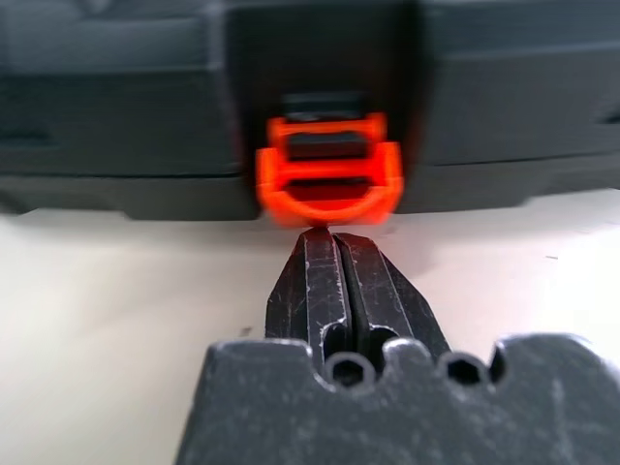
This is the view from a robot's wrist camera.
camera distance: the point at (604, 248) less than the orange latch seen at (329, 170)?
Nope.
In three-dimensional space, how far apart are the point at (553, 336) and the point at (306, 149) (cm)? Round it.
Estimated: 5 centimeters.
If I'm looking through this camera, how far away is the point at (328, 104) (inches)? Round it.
3 inches from the camera.
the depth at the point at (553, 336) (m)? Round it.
It's about 0.05 meters away.
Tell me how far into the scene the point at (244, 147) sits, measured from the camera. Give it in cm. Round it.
8 centimeters, roughly.
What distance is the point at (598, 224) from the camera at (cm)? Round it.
The depth is 12 centimeters.
